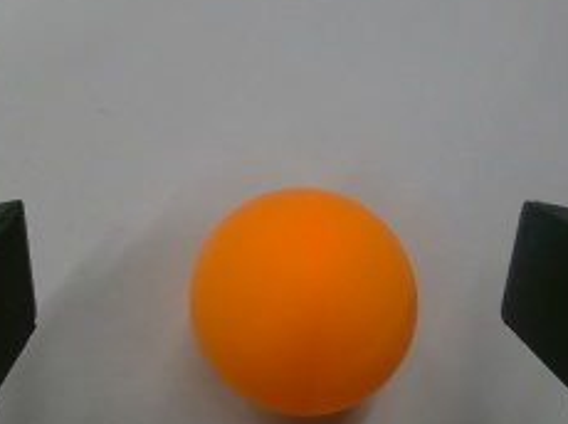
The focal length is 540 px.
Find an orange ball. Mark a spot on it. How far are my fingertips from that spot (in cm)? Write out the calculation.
Where the fingertips would meet: at (261, 250), depth ≈ 11.2 cm
Orange ball: at (302, 299), depth ≈ 8.3 cm
Forward = object depth - fingertip depth = 8.3 - 11.2 = -2.9 cm
Right of the fingertips ≈ 0.4 cm
Down from the fingertips ≈ 0.6 cm
Total distance = sqrt(forward^2 + right^2 + down^2) = sqrt((-2.9)^2 + 0.4^2 + 0.6^2) = 3.0 cm
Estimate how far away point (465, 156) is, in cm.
13.8
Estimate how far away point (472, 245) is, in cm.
12.7
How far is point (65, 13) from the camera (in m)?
0.15
